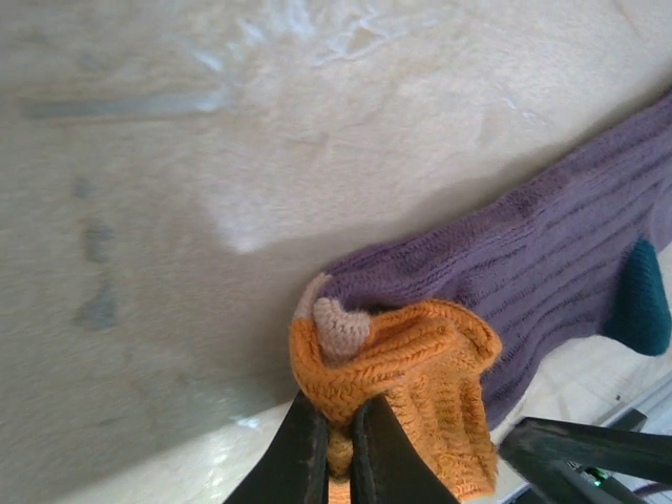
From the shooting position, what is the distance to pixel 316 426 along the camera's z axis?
66 mm

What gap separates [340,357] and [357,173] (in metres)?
0.036

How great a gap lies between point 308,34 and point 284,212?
1.19 inches

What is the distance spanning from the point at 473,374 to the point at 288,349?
4.5 cm

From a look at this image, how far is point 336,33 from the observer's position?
6.7cm

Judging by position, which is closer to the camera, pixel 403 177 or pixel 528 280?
pixel 403 177

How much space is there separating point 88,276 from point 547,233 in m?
0.112

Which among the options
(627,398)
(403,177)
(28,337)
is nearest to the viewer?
(28,337)

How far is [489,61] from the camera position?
8.9 centimetres

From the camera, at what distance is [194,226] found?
0.068m

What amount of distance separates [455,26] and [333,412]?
76 mm

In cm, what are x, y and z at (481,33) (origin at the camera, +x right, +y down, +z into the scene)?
(3.1, -4.5, 8.4)

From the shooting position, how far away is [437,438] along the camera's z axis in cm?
10.9

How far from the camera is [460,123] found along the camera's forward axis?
91 mm

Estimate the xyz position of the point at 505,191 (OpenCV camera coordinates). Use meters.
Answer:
(0.048, -0.016, 0.112)

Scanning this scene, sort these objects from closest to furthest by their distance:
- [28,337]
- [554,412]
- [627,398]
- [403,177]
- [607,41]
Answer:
1. [28,337]
2. [403,177]
3. [607,41]
4. [554,412]
5. [627,398]

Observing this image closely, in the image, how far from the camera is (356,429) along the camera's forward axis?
0.067 metres

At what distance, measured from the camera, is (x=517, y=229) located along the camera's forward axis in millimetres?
104

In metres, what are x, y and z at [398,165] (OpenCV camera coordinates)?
(0.014, -0.018, 0.087)

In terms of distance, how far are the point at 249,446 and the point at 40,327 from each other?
2.22 inches

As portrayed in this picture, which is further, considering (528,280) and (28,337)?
(528,280)

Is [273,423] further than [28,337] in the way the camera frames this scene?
Yes

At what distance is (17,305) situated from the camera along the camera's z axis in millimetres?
58
